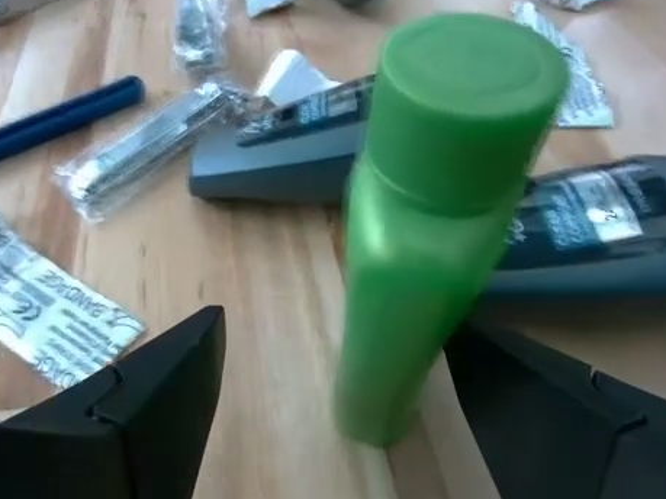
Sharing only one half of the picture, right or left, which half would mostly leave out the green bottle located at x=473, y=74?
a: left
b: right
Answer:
a: left
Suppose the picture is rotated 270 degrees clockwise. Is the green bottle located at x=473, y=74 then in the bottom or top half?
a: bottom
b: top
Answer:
b: top
